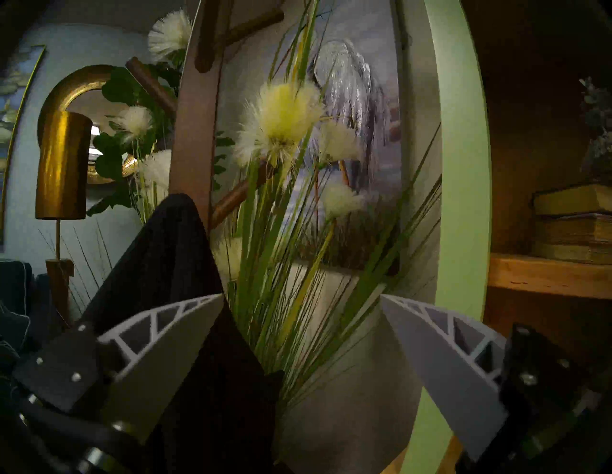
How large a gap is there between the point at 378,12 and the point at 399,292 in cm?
82.6

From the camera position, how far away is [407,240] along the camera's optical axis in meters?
0.555

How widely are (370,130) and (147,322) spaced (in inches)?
26.81

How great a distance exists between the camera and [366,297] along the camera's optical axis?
56.4cm

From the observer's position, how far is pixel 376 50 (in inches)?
23.58

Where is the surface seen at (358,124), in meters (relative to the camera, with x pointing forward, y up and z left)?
(0.653, 0.322, -0.164)

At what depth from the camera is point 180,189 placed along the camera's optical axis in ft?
1.030

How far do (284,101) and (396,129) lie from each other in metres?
0.416

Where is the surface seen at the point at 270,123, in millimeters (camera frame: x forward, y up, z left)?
(278, 137, 38)

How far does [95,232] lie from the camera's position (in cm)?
123.7

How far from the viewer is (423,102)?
1.783 ft

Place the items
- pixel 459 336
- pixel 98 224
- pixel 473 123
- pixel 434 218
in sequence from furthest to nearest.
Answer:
pixel 98 224 > pixel 434 218 > pixel 473 123 > pixel 459 336

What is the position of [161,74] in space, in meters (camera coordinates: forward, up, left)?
(1.014, 0.813, 0.711)

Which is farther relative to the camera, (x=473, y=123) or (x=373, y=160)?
(x=373, y=160)

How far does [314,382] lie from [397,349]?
1.215ft

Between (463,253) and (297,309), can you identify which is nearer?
(463,253)

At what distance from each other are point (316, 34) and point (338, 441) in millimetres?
1506

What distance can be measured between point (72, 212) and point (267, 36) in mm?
1283

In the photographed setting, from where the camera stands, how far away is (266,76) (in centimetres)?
109.2

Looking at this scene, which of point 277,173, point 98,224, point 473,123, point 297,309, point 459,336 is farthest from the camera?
point 98,224

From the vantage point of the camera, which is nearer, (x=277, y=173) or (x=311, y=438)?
(x=277, y=173)

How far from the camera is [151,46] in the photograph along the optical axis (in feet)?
1.463

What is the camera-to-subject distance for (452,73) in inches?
9.15
